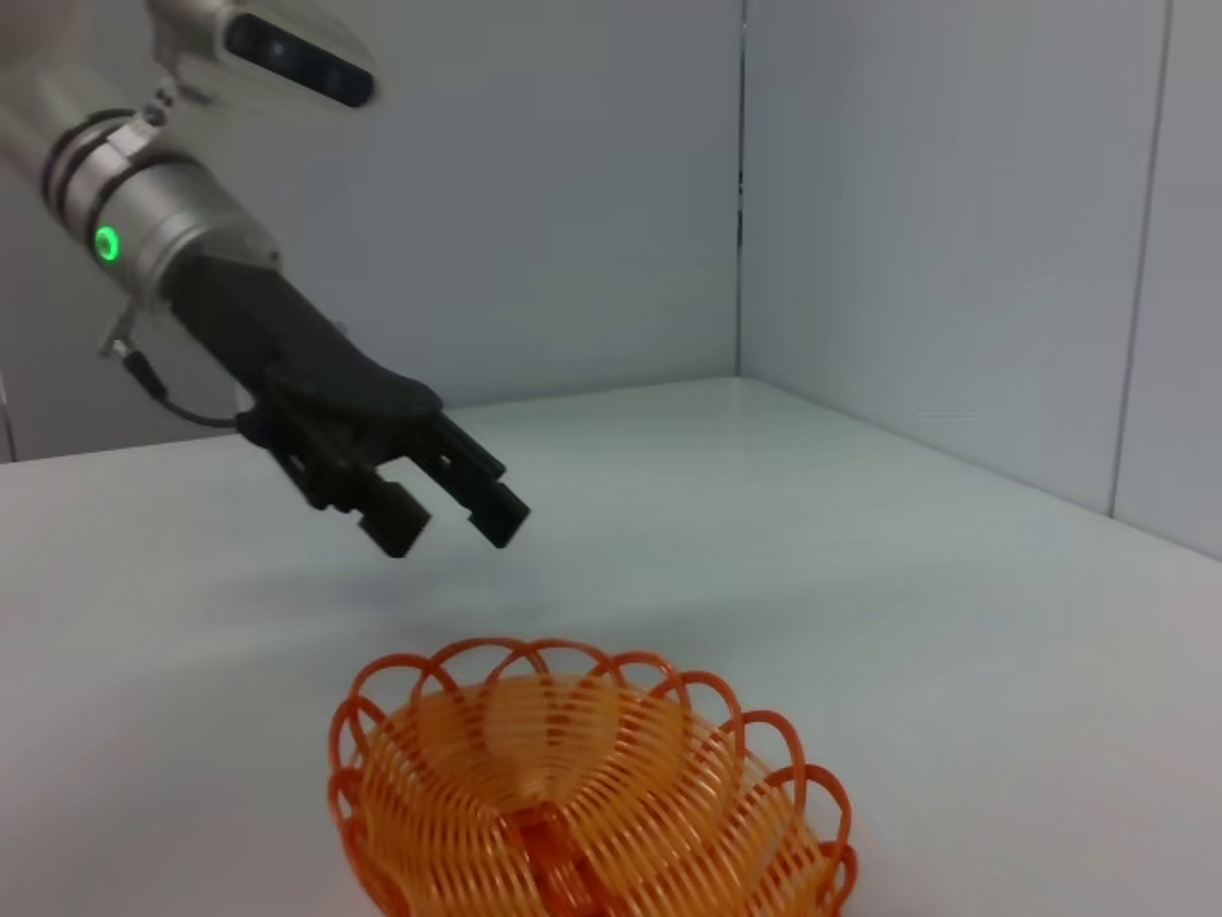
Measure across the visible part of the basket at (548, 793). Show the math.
Physical span ~ 13.4 cm
Edges: (331, 778), (835, 778)
Span in pixels = 835 - 331 = 504 px
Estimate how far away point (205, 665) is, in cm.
46.6
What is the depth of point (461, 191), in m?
0.840
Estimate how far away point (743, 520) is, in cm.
61.9
